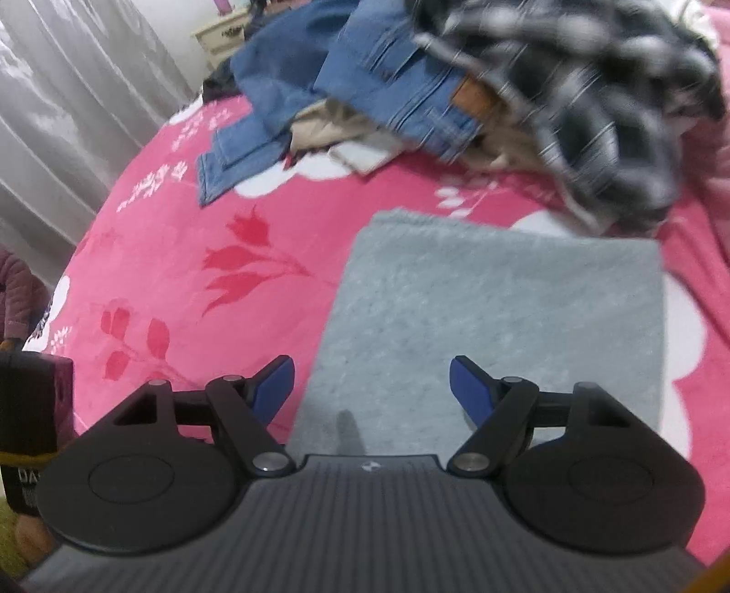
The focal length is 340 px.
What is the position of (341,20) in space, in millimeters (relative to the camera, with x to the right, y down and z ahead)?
(-34, -305, 307)

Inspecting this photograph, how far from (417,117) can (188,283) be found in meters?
0.306

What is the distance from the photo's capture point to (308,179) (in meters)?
0.381

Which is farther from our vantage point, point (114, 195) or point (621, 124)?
point (114, 195)

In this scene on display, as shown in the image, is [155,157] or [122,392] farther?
[155,157]

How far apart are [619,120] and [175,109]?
1.769 m

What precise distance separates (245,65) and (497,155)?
0.353 m

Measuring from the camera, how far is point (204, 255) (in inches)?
14.64

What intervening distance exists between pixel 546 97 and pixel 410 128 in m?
0.130

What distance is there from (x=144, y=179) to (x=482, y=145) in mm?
587

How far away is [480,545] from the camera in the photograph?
0.035m

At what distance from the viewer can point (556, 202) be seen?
26.8 centimetres

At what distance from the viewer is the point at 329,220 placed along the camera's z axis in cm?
34.0

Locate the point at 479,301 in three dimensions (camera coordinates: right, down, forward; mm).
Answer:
(70, 11, 213)

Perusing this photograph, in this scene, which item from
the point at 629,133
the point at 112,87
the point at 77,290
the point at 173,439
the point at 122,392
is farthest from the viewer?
the point at 112,87

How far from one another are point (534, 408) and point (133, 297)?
466mm

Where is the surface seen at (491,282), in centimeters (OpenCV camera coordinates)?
(7.9, -0.1, 21.4)

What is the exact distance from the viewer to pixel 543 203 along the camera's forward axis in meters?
0.277

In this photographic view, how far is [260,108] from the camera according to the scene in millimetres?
391

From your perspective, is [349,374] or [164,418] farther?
[349,374]

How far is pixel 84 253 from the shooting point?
0.482m

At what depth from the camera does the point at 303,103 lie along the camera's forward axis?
1.252 feet

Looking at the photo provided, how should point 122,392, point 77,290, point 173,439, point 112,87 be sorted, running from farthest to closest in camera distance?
point 112,87, point 77,290, point 122,392, point 173,439
